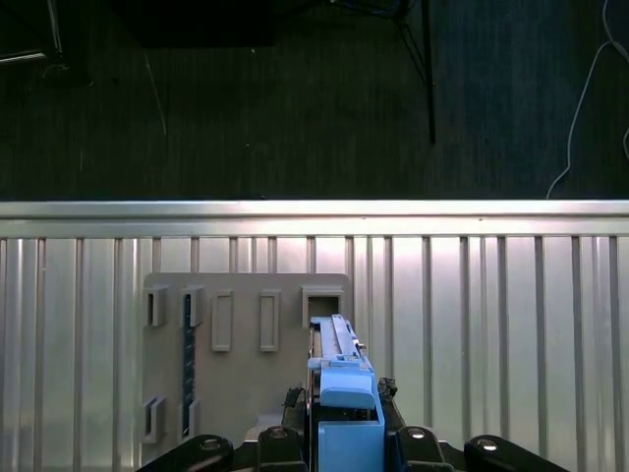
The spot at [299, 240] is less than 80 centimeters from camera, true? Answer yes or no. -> Yes
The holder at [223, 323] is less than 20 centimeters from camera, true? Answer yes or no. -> No
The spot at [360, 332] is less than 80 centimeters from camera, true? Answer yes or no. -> Yes
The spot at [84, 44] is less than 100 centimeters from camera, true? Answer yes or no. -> No
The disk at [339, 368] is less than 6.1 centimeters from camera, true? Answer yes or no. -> No
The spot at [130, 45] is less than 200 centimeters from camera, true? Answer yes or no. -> Yes
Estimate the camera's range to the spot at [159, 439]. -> Looks like 37.3 centimeters.
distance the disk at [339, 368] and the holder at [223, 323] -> Roughly 26.1 centimeters.
